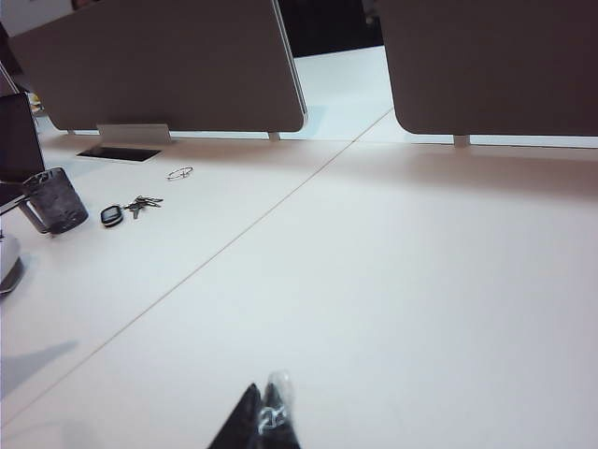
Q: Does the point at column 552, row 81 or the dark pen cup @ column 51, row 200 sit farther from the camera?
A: In terms of distance to the camera, between the point at column 552, row 81 and the dark pen cup @ column 51, row 200 the larger belongs to the dark pen cup @ column 51, row 200.
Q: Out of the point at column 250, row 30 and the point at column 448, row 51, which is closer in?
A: For the point at column 250, row 30 versus the point at column 448, row 51, closer to the camera is the point at column 448, row 51.
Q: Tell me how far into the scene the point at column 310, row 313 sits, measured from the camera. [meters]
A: Seen from the camera, the point at column 310, row 313 lies at a depth of 0.429 m.
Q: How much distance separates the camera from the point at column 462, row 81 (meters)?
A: The range from the camera to the point at column 462, row 81 is 0.594 m.
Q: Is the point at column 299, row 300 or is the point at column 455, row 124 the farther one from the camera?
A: Ranking the point at column 299, row 300 and the point at column 455, row 124 by depth, the farther comes out as the point at column 455, row 124.
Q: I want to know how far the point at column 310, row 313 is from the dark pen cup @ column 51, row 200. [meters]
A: The vector from the point at column 310, row 313 to the dark pen cup @ column 51, row 200 has a length of 0.575 m.
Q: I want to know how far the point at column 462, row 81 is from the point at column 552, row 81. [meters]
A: As the crow flies, the point at column 462, row 81 to the point at column 552, row 81 is 0.112 m.
